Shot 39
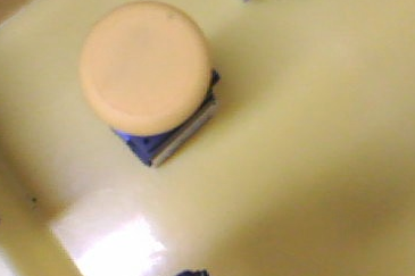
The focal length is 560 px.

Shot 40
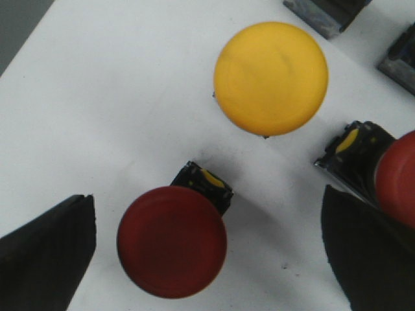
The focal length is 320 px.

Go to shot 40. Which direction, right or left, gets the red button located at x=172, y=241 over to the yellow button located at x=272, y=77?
Right.
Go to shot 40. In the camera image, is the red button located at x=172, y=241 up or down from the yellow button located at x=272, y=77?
Down.
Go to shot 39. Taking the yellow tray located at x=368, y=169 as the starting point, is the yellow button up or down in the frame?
Up.
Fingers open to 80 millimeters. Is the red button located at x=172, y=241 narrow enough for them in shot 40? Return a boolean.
True
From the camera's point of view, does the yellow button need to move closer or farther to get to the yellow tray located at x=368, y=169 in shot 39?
Farther.
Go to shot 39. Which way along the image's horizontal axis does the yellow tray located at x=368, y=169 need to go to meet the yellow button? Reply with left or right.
Left.
